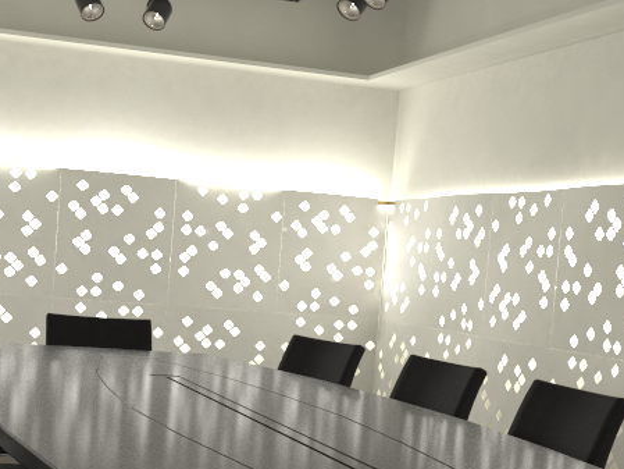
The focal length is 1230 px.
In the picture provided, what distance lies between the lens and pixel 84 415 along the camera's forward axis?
2.60m

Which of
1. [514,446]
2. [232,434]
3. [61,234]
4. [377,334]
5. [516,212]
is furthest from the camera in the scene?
[377,334]

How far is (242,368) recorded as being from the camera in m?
4.11

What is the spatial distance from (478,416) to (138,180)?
2096mm

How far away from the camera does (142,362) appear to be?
400 centimetres

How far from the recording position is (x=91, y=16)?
15.5 ft

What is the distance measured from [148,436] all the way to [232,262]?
13.5ft

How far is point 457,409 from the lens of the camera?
360 cm

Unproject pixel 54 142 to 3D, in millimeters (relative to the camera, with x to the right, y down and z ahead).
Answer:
(-1318, -469, 6300)

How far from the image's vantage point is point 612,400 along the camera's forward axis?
119 inches

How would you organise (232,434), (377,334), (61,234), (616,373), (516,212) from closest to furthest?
(232,434), (616,373), (516,212), (61,234), (377,334)

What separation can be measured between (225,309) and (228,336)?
0.14 meters

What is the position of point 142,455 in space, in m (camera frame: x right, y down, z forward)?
(-0.30, 0.39, 2.14)

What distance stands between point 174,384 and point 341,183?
3544mm

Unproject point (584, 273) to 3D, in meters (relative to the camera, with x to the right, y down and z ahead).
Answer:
(1.06, 0.16, 4.90)

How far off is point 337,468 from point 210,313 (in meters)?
4.26

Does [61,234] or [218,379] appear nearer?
[218,379]

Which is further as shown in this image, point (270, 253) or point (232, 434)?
point (270, 253)

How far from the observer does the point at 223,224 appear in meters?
6.60

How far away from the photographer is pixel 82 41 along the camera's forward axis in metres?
6.12

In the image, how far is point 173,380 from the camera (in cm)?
355

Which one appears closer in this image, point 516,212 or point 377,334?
point 516,212

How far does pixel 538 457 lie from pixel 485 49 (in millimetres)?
3241
